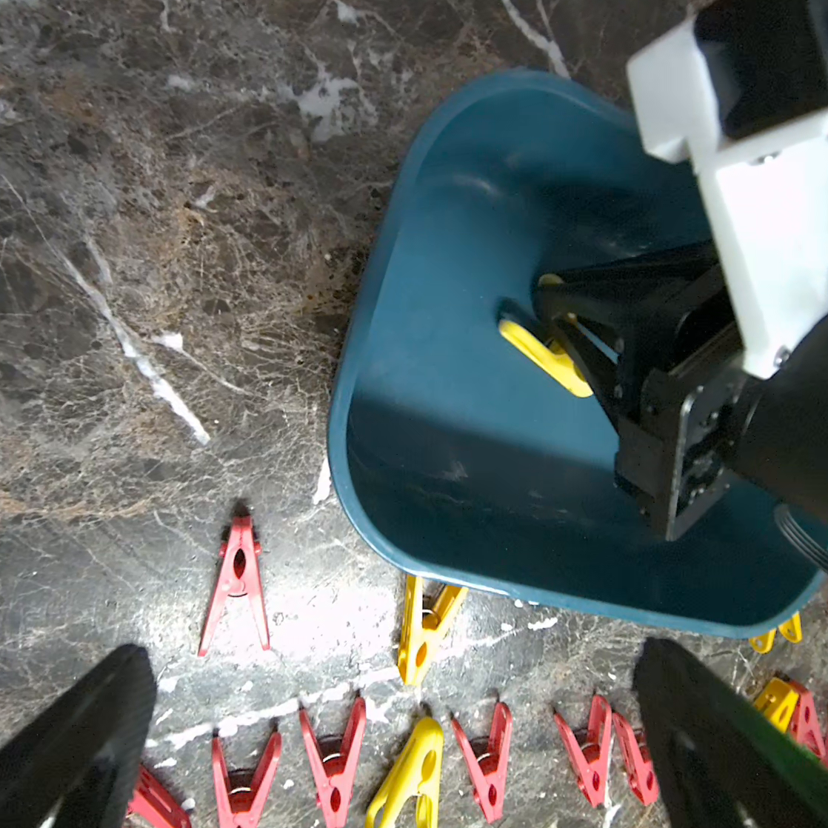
Operator: If this photo were placed immediately to the left of another photo, would the yellow clothespin at [539, 354] be closer to the join than to this photo's outer edge?
Robot: yes
Operator: Should a rope on the yellow clothespin at [539, 354] be pulled rightwards to centre it in the frame?
Robot: no
